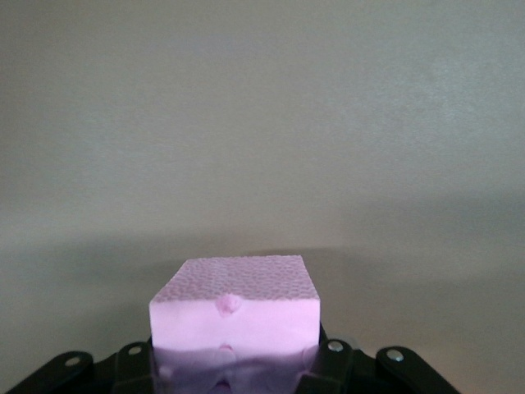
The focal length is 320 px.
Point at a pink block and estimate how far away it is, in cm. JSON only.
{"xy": [232, 319], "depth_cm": 10.9}
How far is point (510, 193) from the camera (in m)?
0.207
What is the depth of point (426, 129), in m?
0.207
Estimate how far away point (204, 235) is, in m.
0.218
